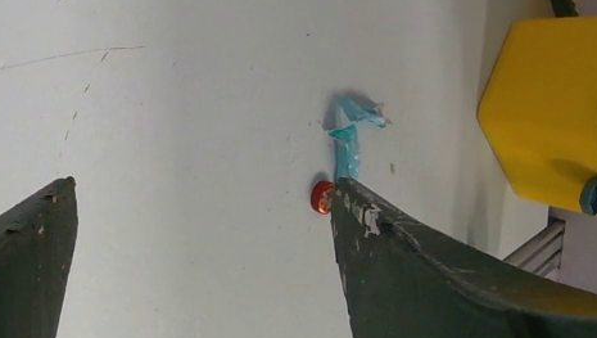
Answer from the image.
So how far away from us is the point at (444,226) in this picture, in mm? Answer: About 635 mm.
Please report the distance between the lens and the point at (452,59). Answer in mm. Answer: About 583 mm.
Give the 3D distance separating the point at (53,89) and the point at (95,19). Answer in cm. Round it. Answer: About 4 cm.
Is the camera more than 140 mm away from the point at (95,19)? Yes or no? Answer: Yes.
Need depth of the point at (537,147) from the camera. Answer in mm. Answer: About 631 mm.
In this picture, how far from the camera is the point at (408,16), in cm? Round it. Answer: About 51 cm.
